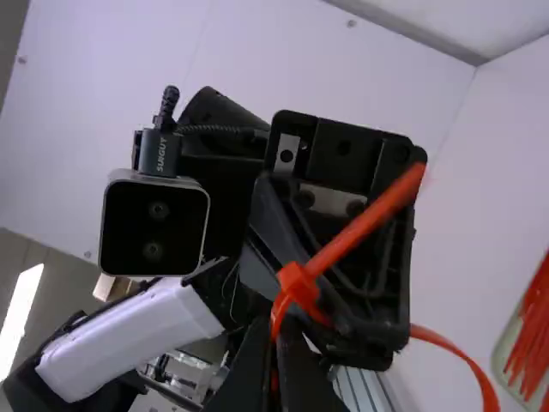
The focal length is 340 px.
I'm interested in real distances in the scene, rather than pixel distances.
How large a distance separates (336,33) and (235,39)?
0.222 m

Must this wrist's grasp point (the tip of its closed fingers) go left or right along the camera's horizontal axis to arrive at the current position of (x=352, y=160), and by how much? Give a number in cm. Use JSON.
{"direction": "right", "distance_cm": 3.3}

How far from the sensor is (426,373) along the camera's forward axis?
1.659 ft

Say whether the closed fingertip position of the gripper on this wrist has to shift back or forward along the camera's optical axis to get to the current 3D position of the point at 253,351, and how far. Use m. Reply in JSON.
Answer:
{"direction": "back", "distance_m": 0.025}

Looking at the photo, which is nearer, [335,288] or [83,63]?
[335,288]

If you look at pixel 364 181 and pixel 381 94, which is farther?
pixel 381 94

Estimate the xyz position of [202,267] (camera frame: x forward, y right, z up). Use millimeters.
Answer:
(250, -54, -43)

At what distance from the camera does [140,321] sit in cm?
27.1

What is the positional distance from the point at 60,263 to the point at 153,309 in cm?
321.2

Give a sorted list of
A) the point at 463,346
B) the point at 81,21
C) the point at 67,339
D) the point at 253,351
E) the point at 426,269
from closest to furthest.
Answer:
the point at 253,351
the point at 67,339
the point at 463,346
the point at 426,269
the point at 81,21

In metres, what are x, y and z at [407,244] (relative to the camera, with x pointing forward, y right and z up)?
(0.114, 0.045, -0.012)

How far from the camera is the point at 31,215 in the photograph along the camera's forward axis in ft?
2.601

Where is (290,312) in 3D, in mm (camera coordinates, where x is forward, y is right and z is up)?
(96, 4, -29)

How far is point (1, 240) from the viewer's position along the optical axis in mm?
2252

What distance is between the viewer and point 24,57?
0.743 meters

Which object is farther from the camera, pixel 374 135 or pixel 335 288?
pixel 374 135

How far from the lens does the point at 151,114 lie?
2.479 ft

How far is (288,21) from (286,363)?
0.796 metres

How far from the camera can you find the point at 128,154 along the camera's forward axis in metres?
0.768

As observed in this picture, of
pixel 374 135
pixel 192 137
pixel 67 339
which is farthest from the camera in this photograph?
pixel 67 339

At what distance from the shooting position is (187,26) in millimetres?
729

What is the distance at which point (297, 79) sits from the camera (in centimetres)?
74.4

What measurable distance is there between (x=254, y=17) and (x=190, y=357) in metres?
1.297

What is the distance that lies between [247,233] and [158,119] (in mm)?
60

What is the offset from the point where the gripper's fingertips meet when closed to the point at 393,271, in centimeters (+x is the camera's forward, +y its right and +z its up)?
(0.4, 3.4, 1.7)

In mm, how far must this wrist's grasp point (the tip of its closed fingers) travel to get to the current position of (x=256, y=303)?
61

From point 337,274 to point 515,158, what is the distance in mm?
552
